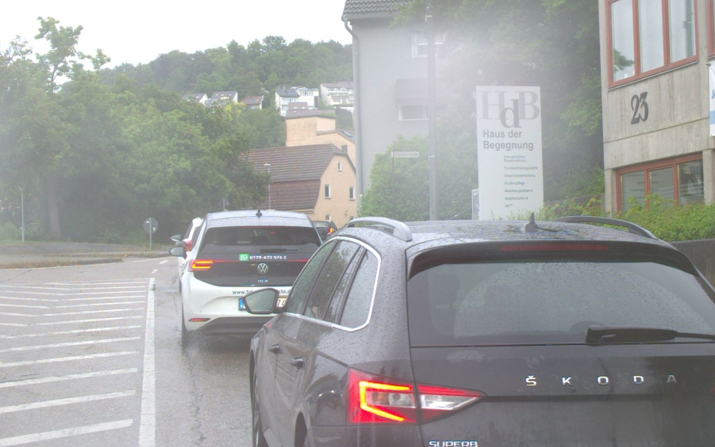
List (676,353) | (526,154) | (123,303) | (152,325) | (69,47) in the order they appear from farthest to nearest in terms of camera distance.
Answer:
1. (69,47)
2. (526,154)
3. (123,303)
4. (152,325)
5. (676,353)

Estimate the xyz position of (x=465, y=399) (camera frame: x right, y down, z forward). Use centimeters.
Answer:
(34, 56, 457)

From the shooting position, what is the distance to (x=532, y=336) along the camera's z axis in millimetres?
4473

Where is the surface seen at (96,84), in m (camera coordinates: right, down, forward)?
(-11.80, -6.25, 64.45)

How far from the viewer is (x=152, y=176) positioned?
235 feet

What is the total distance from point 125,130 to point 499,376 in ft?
213

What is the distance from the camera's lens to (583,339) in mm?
4520

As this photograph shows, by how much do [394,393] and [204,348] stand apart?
10569 millimetres

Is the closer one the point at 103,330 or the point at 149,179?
the point at 103,330

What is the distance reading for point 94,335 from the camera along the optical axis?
58.3 ft

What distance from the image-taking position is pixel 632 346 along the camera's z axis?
4541 mm

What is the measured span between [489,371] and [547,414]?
0.80ft

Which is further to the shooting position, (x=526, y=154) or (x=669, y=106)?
(x=526, y=154)

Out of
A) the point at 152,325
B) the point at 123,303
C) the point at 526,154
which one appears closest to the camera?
the point at 152,325

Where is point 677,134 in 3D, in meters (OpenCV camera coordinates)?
(5.49, -1.52, 24.56)

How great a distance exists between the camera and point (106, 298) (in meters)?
25.5

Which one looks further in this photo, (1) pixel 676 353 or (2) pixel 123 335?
(2) pixel 123 335

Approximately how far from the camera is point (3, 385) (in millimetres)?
12593

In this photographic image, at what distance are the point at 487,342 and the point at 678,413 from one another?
648 mm

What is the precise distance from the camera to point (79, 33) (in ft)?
218

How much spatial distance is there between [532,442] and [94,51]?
65018 mm

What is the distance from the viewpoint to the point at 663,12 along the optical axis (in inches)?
1016

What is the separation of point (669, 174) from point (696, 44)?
191 inches
